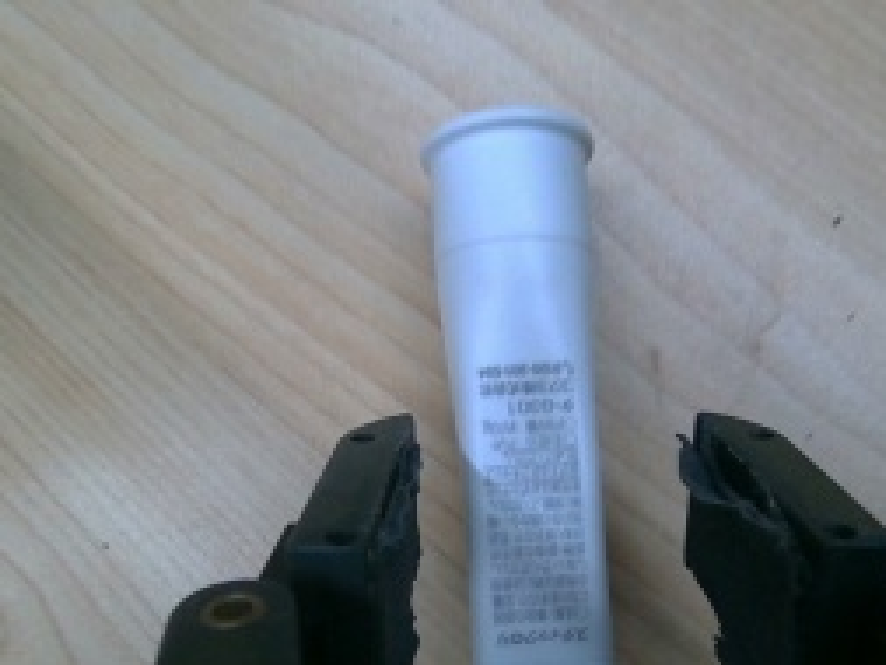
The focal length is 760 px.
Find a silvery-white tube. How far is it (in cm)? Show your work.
Pixel: (509, 155)
Endpoints: (462, 434), (595, 428)
Apparent size = √((595 − 462)² + (434 − 428)²) = 133 px
Actual size ≈ 1.8 cm
Distance = focal length × actual size / apparent size = 760 × 1.8 / 133 = 10.3 cm
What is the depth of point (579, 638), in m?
0.102
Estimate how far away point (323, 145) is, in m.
0.133
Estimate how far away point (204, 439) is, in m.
0.126
